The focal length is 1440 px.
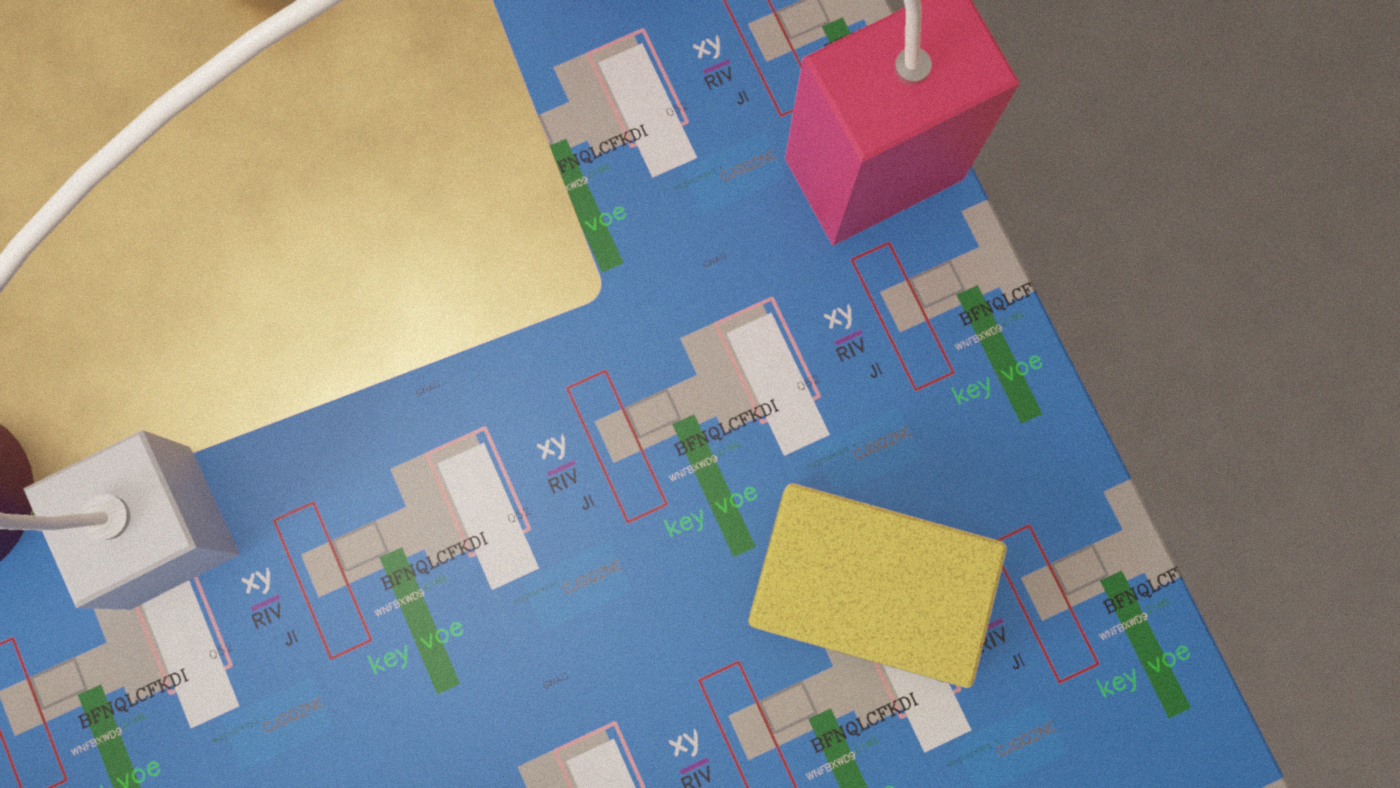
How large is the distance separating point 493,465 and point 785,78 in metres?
0.258

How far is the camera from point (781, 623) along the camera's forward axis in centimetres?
69.3

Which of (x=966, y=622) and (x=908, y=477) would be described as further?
(x=908, y=477)

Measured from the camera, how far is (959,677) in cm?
68.8

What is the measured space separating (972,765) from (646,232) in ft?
1.045

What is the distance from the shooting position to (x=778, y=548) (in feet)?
2.291

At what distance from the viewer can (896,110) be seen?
0.621 m

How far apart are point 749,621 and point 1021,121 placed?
3.779 ft

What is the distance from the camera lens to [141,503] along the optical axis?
2.188 feet

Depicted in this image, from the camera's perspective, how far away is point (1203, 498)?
1.635 m

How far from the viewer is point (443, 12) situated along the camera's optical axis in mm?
778

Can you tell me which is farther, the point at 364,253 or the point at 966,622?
the point at 364,253

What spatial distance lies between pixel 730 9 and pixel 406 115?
18.3 centimetres

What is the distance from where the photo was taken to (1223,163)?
5.575 feet

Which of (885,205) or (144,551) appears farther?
(885,205)

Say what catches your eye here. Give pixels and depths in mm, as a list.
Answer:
- sponge [878,585]: 696 mm

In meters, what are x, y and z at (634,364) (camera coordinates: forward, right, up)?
(0.747, -0.034, 0.015)

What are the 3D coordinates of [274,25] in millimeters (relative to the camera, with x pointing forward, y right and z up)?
(383, -113, 98)
